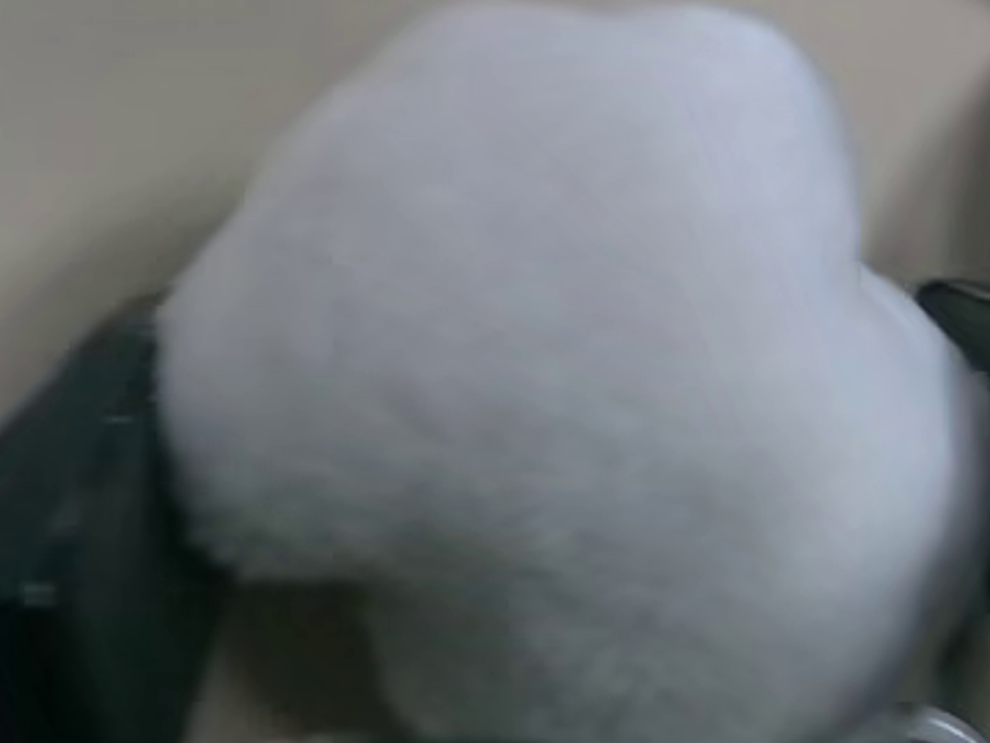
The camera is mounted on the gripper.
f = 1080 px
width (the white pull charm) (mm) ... 56
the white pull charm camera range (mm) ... 67
